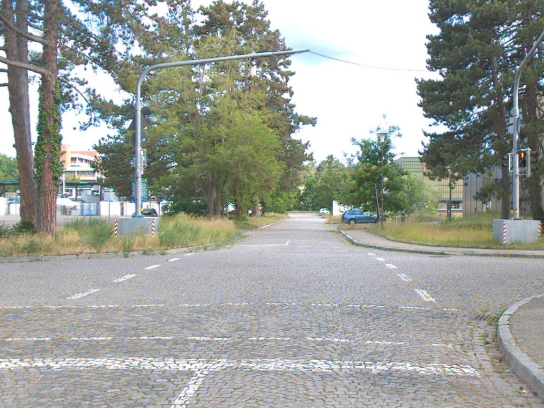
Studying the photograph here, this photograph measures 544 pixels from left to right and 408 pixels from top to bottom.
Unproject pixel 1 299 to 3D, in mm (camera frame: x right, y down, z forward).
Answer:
(-4597, 1552, 13304)

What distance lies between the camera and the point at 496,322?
1047 cm

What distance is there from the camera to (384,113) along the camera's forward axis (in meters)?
55.1

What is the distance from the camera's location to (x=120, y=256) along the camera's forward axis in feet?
80.8

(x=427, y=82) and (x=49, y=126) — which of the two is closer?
(x=49, y=126)

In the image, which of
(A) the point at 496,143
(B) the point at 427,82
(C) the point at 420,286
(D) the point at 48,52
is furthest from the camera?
(B) the point at 427,82

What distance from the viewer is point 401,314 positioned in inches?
440

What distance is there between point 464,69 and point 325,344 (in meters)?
36.8

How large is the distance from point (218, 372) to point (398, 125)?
48.4 m

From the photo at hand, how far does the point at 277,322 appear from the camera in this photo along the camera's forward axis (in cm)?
1018

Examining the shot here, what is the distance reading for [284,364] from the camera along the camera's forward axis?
301 inches

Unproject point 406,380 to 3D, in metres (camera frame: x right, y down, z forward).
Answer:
(1.24, 1.55, 6.89)

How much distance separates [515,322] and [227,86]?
4890 centimetres

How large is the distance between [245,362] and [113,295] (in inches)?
254

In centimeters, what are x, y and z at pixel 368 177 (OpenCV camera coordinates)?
(700, -183, 5417)

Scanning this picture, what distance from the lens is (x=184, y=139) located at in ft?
187

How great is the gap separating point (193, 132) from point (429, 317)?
50.6 m

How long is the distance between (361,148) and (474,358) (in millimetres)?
46771

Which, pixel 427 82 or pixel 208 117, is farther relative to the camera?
pixel 208 117

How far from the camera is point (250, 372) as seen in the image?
24.3 feet

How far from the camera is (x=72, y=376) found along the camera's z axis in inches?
286

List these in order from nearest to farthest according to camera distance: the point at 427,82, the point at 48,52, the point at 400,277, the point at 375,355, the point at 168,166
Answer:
the point at 375,355, the point at 400,277, the point at 48,52, the point at 427,82, the point at 168,166

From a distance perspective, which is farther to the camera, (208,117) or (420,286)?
(208,117)
